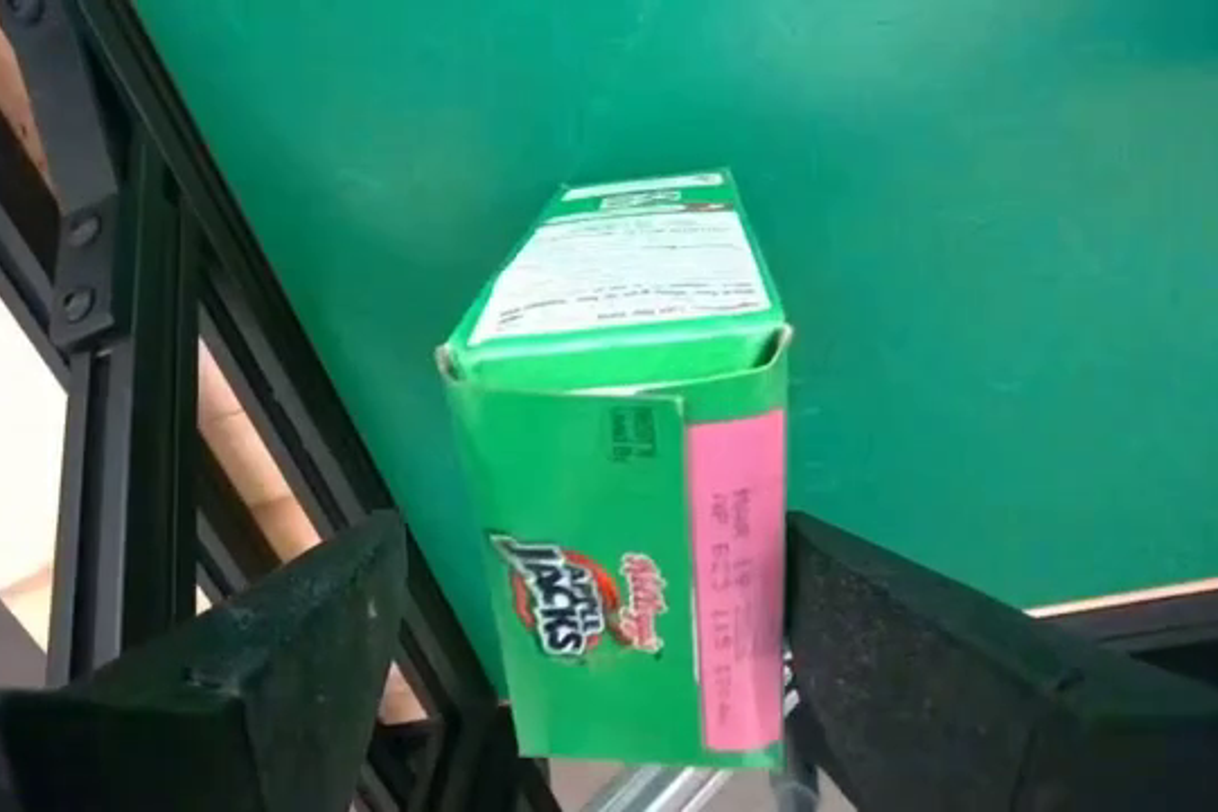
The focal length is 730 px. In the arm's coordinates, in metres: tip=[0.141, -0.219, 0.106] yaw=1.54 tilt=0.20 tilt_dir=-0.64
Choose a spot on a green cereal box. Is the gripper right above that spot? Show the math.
Green cereal box: pixel (634, 461)
Going straight down, the gripper lands at: (590, 540)
Offset right in the image ~ 0.005 m
Offset up in the image ~ 0.023 m
Image right, in the arm's axes = (cos(yaw), sin(yaw)) = (cos(1.54), sin(1.54)) = (0.031, 1.000)
Image up, in the arm's axes = (-sin(yaw), cos(yaw)) = (-1.000, 0.031)
Move = offset right * image right + offset up * image up = 0.005 * (0.031, 1.000) + 0.023 * (-1.000, 0.031) = (-0.023, 0.006) m
New position = tip + move = (0.141, -0.219) + (-0.023, 0.006) = (0.118, -0.213) m
Length of the move = sqrt((-0.023)**2 + 0.006**2) = 0.024 m
Lined up (within 0.02 m)? 0.024 >= 0.02, so no
